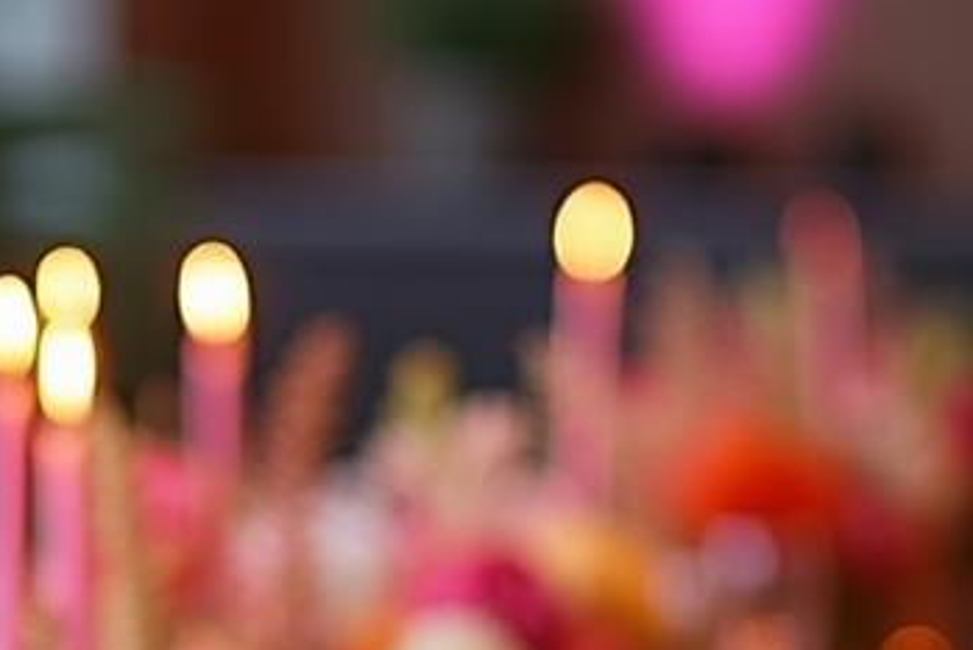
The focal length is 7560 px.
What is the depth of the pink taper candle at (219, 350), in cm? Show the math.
Opposite edges: (214, 241), (214, 488)
Actual size ≈ 12.4 cm
Size in the image = 488 - 241 = 247 px
Distance from the camera = focal length · actual size / size in the image = 7560 · 12.4 / 247 = 379.5 cm
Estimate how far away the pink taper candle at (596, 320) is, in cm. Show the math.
Opposite edges: (594, 180), (584, 495)
Actual size ≈ 18.7 cm
Size in the image = √((594 - 584)² + (495 - 180)²) = 315 px
Distance from the camera = focal length · actual size / size in the image = 7560 · 18.7 / 315 = 448.8 cm
